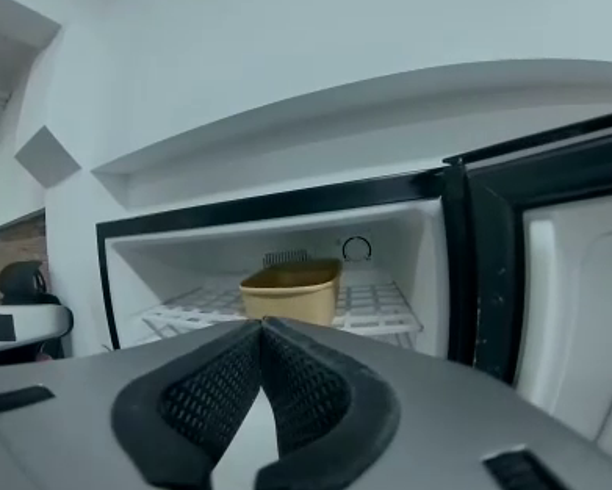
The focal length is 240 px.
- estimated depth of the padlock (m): Not visible.
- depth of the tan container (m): 0.247
